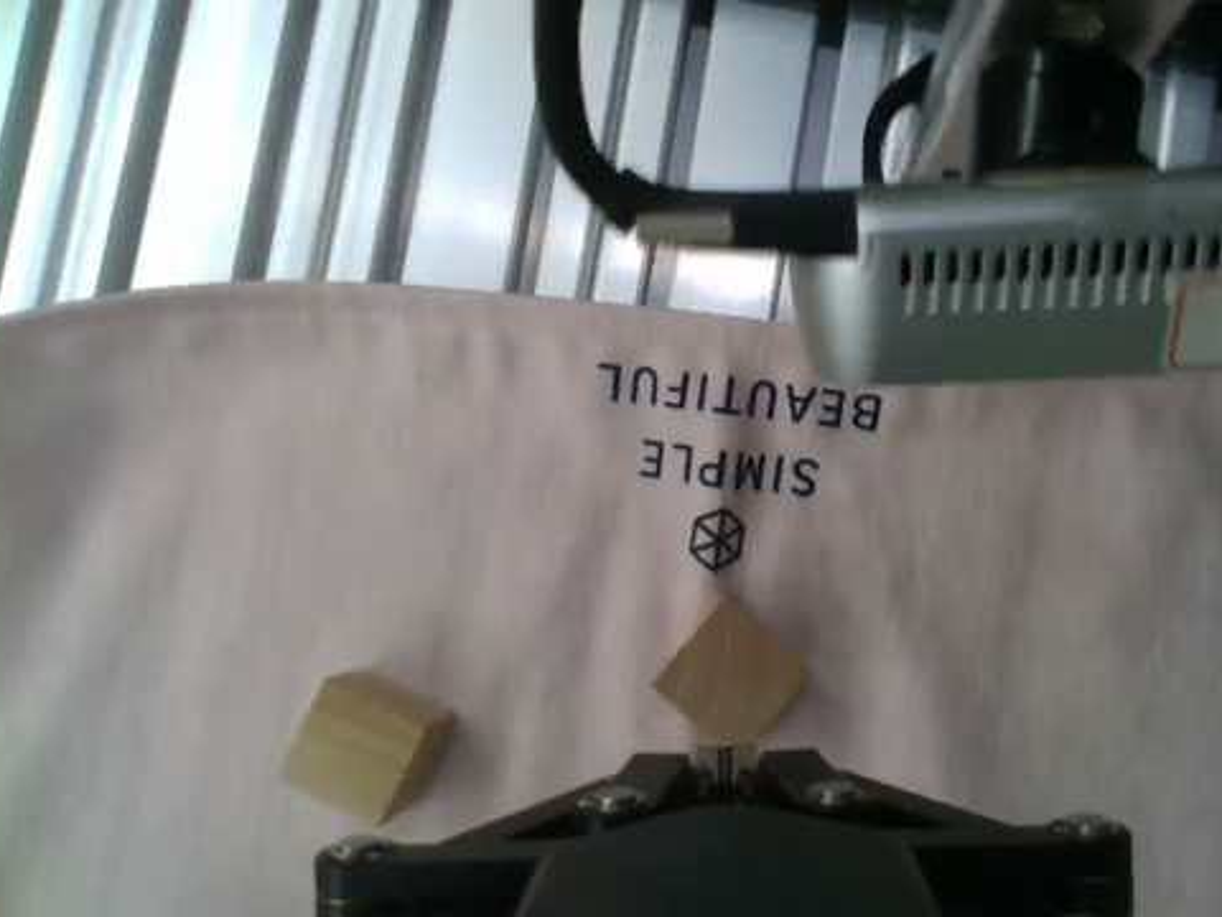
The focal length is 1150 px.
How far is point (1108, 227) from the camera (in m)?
0.14
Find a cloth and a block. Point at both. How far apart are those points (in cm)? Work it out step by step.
Cloth: at (1154, 602), depth ≈ 32.5 cm
Block: at (372, 729), depth ≈ 30.1 cm
Difference in the image plane ≈ 21.5 cm
Depth difference = 32.5 - 30.1 = 2.4 cm
Straight-line distance = sqrt(difference in the image plane^2 + depth difference^2) = sqrt(21.5^2 + 2.4^2) = 21.6 cm
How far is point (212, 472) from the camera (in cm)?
33.5
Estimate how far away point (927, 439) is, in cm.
33.1
